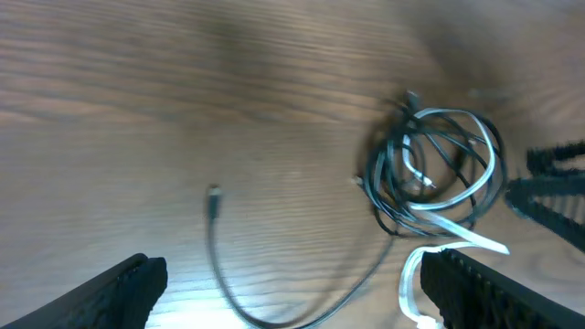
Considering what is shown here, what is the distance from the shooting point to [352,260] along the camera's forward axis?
0.32 metres

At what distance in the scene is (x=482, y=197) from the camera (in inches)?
15.15

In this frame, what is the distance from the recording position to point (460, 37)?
413mm

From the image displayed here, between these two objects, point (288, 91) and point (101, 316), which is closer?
point (101, 316)

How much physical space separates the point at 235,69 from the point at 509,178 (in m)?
0.39

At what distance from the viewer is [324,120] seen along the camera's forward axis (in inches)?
12.82

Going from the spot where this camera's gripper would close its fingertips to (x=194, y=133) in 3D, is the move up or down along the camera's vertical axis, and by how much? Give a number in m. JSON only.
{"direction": "up", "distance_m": 0.063}

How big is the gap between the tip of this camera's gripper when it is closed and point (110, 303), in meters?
0.05

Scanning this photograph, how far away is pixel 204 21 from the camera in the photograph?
29.7 centimetres

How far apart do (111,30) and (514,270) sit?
0.54 meters

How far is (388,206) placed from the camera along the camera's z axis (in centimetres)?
33.5

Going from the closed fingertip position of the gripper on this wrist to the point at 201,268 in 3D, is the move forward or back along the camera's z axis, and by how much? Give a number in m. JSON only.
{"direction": "forward", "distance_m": 0.171}

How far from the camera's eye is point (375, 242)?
0.33m

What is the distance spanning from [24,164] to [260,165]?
7.53 inches

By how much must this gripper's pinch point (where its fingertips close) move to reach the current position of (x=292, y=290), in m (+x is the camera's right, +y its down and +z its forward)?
(-0.002, 0.089, 0.195)

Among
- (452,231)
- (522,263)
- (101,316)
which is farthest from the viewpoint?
(522,263)

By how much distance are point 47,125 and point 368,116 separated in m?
0.31

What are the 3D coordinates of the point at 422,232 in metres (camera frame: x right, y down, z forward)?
(0.150, 0.080, 0.348)

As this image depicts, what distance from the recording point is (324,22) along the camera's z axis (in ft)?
1.13

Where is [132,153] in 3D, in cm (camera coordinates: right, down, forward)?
(-14.3, -1.0, 26.0)

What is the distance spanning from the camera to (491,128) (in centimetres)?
40.7

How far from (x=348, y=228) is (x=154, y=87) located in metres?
0.24

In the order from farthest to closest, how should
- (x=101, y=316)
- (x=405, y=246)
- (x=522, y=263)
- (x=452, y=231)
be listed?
(x=522, y=263) → (x=452, y=231) → (x=405, y=246) → (x=101, y=316)

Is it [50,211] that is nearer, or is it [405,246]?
[50,211]

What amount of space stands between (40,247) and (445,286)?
0.28m

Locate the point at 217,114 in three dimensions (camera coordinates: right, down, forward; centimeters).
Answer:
(-7.6, -4.9, 28.9)

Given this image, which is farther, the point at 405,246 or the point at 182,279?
the point at 405,246
